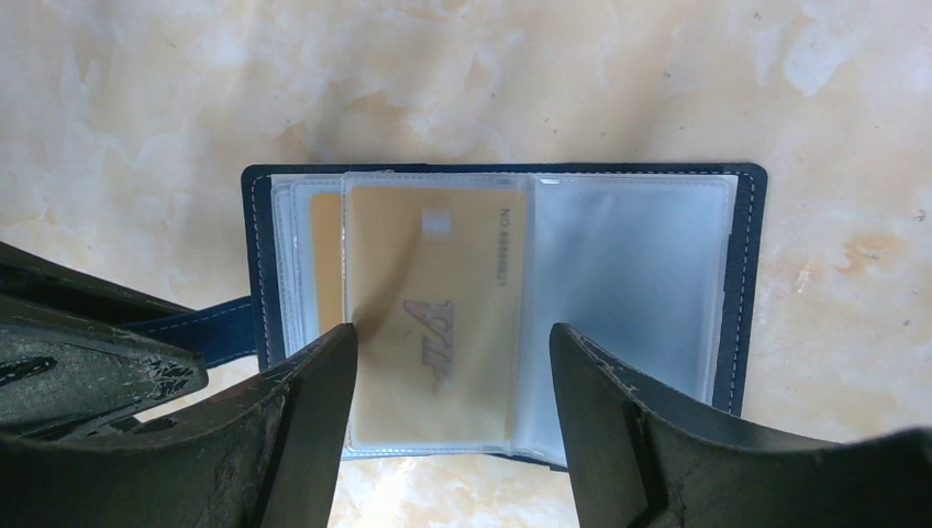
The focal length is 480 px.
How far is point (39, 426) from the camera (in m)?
0.117
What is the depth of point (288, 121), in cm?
17.1
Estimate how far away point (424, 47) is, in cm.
15.3
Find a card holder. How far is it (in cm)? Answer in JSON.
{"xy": [622, 253], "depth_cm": 14.3}
